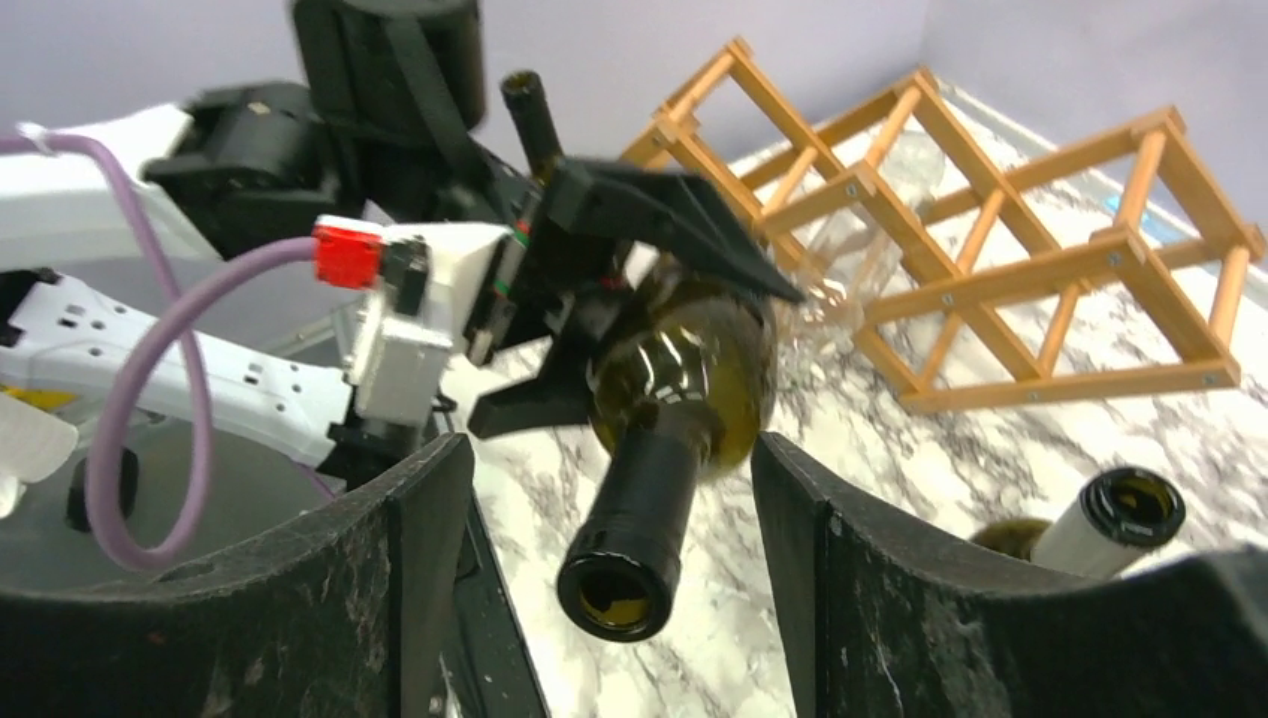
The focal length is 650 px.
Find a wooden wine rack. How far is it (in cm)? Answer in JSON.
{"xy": [957, 292], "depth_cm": 43.9}
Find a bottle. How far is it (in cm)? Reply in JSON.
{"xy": [684, 362], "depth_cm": 23.1}
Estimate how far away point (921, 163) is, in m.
0.528
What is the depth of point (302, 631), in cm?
7.4
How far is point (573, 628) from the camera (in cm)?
51.4
